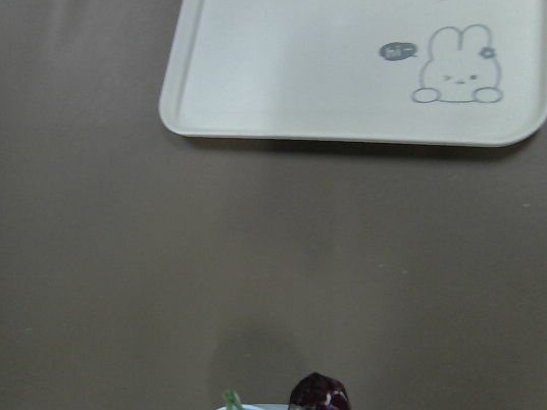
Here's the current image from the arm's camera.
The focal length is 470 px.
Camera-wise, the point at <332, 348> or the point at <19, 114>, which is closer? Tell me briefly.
It's the point at <332, 348>.
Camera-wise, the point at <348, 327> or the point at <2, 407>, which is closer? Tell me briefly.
It's the point at <348, 327>.
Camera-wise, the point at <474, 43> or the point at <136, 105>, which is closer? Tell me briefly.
It's the point at <474, 43>.
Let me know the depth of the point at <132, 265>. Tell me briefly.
15.9 in, roughly.
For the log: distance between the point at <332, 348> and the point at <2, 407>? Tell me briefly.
Roughly 12.0 in in a straight line.
